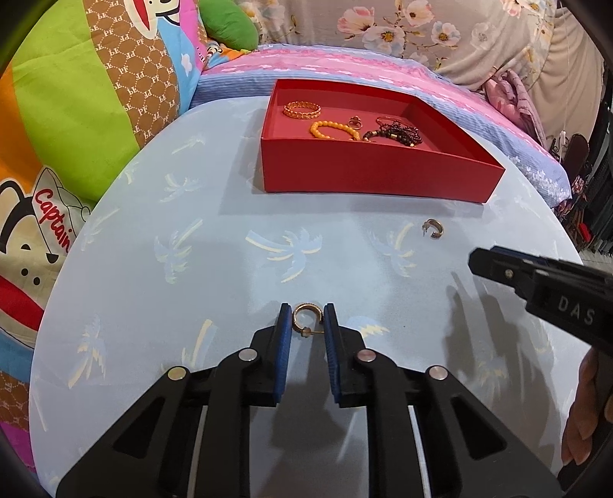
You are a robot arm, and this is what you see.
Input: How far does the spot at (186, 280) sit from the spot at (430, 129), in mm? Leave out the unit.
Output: 369
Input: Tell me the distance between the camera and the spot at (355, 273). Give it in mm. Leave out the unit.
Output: 147
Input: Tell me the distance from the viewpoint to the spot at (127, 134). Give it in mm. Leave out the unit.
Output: 218
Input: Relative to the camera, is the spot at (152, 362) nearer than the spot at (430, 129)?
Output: yes
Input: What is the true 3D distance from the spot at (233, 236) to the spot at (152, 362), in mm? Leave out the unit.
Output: 100
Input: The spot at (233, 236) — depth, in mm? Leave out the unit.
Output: 159
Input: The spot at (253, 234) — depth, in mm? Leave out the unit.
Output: 162
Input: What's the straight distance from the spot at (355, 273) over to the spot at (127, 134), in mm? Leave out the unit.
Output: 326
